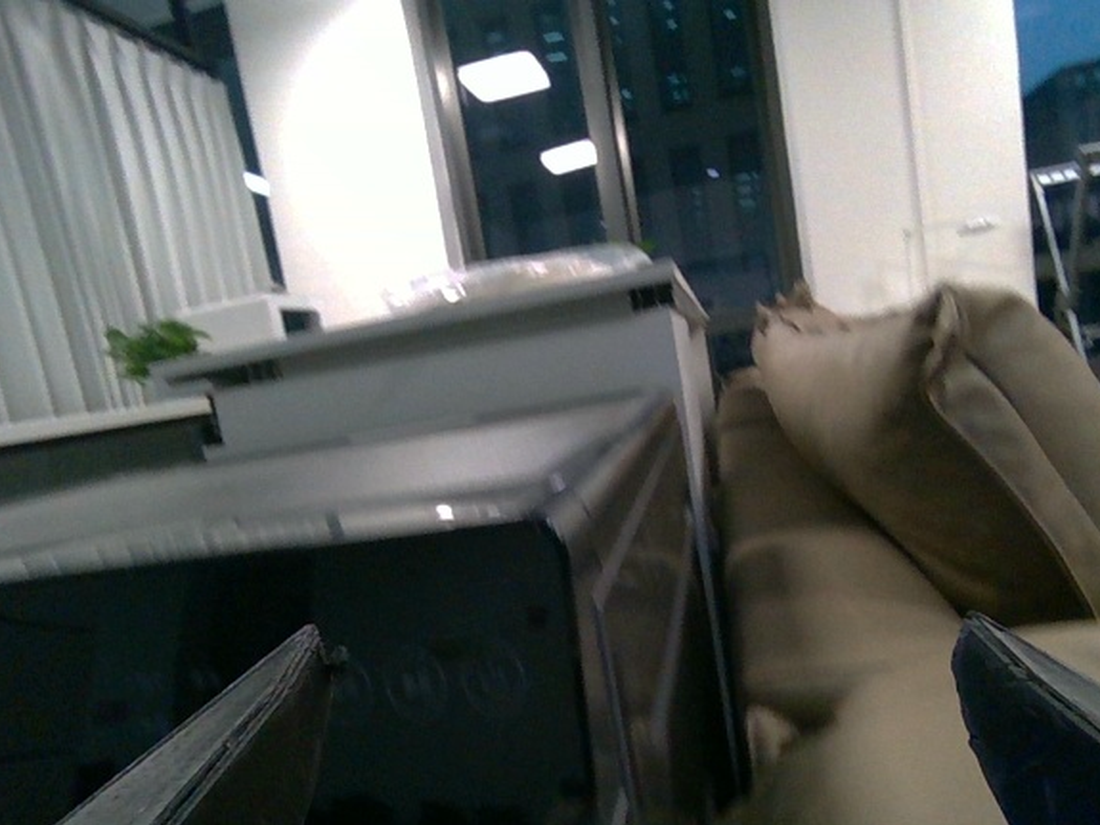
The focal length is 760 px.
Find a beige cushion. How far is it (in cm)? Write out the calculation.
Location: (940, 441)
Endpoints: (888, 535), (1075, 348)
Size in pixels = √((1075 − 888)² + (535 − 348)²) = 264 px
True size ≈ 17.5 cm
Distance = focal length × true size ÷ size in pixels = 760 × 17.5 ÷ 264 = 50.4 cm
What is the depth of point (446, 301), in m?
0.836
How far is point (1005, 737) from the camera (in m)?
0.088
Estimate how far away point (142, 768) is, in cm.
7.2
